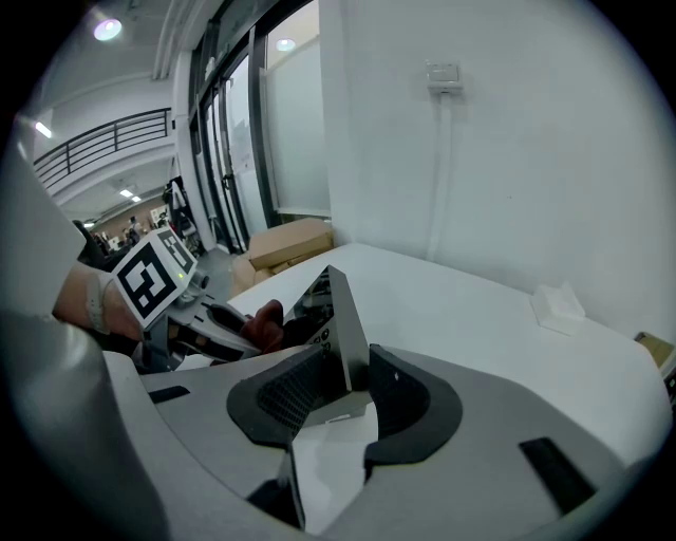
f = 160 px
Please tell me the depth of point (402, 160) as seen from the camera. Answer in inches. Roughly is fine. 15 in
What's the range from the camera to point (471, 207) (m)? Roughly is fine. 0.33 m
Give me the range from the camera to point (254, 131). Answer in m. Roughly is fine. 0.91 m
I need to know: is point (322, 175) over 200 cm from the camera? no
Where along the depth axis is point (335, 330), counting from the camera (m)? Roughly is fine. 0.12 m
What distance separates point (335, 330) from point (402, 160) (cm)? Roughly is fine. 46 cm
